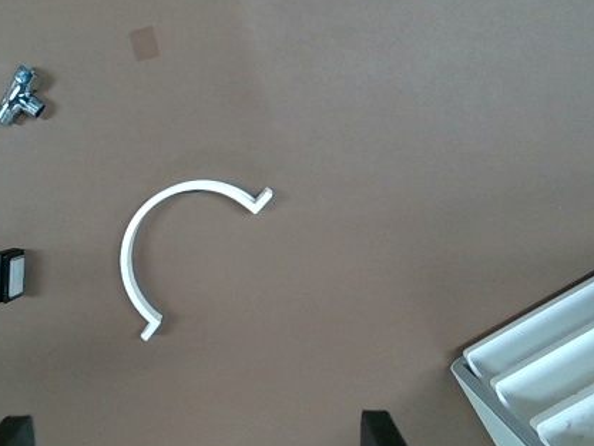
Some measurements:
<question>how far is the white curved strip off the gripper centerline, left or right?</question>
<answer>Left: 0.034 m.</answer>
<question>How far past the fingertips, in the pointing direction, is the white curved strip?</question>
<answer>0.392 m.</answer>
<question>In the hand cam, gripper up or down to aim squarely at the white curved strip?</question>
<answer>Up.</answer>
